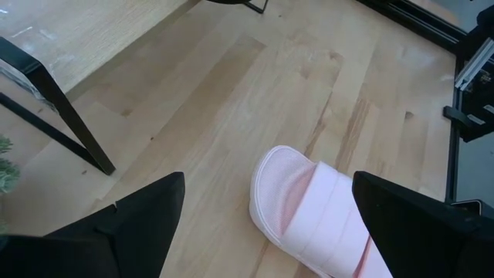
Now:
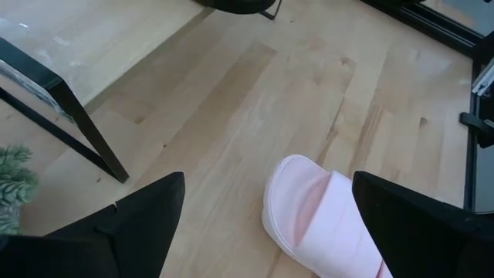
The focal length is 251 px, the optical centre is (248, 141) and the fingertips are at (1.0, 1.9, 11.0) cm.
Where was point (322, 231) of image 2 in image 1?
[307, 221]
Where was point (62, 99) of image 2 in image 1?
[41, 84]
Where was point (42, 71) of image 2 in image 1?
[20, 55]
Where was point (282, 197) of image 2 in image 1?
[269, 187]
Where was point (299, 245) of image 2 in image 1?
[286, 235]
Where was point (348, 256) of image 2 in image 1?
[332, 245]
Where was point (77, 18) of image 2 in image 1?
[59, 4]
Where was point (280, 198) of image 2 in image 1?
[267, 189]
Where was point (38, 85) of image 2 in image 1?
[17, 70]
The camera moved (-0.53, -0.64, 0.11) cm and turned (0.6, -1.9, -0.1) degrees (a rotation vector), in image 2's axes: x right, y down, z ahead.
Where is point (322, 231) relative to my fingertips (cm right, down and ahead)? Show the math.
Same point in image 1: (307, 221)
Lens distortion: small
With the camera's turn undone = (307, 221) rotated by (-0.6, 1.9, 0.1) degrees = (316, 225)
Parallax in x = 316 - 322 = -6 px, too small to triangulate
Estimated depth: about 23.4 cm
Right of the camera = (x - centre x) * depth / focal length = (322 - 248) * 23.4 / 251 = 6.9 cm
Down from the camera = (y - centre y) * depth / focal length = (231 - 141) * 23.4 / 251 = 8.4 cm
From the fingertips = (right, down, depth) - fingertips = (6.9, 8.4, 23.4) - (1.0, 1.9, 11.0) = (5.9, 6.5, 12.4) cm
Between the fingers? no
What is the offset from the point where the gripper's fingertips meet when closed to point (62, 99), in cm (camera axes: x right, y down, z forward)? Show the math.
Same point in image 1: (41, 84)
Lens distortion: small
With the camera's turn undone = (41, 84) rotated by (-0.6, 1.9, 0.1) degrees = (55, 88)
Parallax in y = 88 - 99 = -11 px
Pixels from centre = 88 - 141 = -53 px
Depth = (focal length * move down - pixels from centre * move ahead) / parallax = (251 * (-0.64) - (-53) * 0.11) / (-11) = (-160.64 - (-5.83)) / (-11) = -154.81 / (-11) = 14.1 cm
Right of the camera: about -10.7 cm
Down from the camera: about -2.4 cm
From the fingertips = (right, down, depth) - fingertips = (-10.7, -2.4, 14.1) - (1.0, 1.9, 11.0) = (-11.7, -4.3, 3.1) cm
Between the fingers? no
